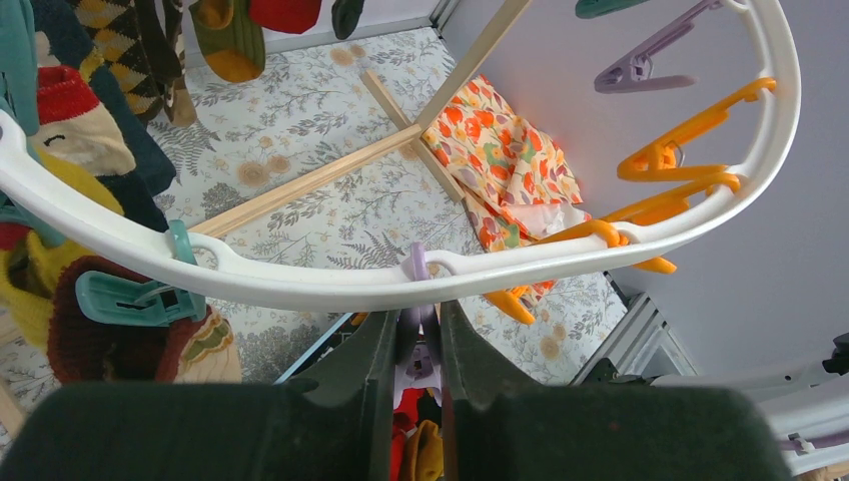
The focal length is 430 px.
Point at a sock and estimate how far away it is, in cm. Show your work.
Pixel: (231, 42)
Endpoints: (199, 47), (261, 30)
Size in pixels = sqrt((261 - 199)**2 + (47 - 30)**2) = 64 px
Actual size ~ 7.0 cm
Distance from the camera = focal length * actual size / size in pixels = 430 * 7.0 / 64 = 47.0 cm
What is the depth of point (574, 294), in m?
0.788
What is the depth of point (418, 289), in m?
0.109
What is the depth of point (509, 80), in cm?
90.2
